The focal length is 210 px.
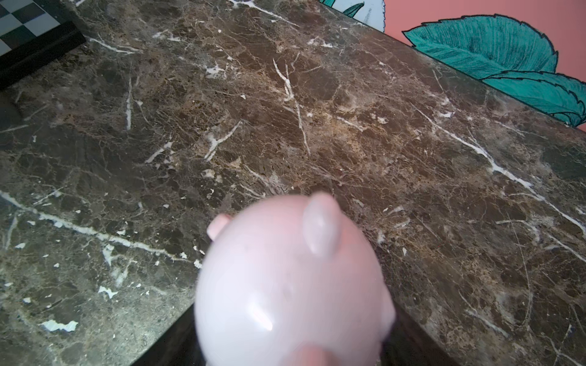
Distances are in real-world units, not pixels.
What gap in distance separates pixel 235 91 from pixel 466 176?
0.348m

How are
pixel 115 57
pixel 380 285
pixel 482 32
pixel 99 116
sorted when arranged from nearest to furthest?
pixel 380 285, pixel 99 116, pixel 115 57, pixel 482 32

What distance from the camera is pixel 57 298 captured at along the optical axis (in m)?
0.202

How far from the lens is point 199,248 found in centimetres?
22.7

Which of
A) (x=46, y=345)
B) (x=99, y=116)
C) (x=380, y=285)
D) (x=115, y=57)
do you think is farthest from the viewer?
(x=115, y=57)

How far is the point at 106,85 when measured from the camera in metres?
0.289

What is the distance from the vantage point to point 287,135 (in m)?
0.285

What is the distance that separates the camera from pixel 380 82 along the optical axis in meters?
0.332

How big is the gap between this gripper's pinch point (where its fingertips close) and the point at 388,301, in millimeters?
43

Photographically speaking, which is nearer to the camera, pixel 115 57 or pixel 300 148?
pixel 300 148

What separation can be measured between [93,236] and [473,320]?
42.5cm

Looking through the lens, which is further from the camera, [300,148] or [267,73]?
[267,73]

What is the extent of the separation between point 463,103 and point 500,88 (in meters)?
0.129

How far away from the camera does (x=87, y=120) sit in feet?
0.881

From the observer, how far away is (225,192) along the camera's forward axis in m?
0.251

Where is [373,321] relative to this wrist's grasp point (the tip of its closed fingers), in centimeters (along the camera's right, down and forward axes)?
(2.6, -1.1, -3.0)

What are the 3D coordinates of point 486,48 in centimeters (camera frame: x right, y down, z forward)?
(33.5, -22.3, 35.0)

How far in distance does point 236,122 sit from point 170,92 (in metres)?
0.105

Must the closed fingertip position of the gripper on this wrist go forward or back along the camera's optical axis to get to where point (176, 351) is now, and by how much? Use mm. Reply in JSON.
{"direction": "back", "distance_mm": 30}

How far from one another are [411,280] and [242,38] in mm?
409

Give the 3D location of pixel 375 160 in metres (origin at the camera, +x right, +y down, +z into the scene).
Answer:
(0.118, -0.036, 0.283)

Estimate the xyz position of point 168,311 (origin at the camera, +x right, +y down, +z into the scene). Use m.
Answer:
(-0.122, 0.115, 0.206)

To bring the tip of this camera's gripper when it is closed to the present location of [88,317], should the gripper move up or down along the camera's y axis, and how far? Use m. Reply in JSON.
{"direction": "down", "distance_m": 0.067}

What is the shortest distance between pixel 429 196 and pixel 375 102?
0.499 feet

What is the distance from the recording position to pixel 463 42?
35.9cm

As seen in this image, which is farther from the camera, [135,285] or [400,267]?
[400,267]

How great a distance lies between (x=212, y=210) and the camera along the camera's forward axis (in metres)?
0.243
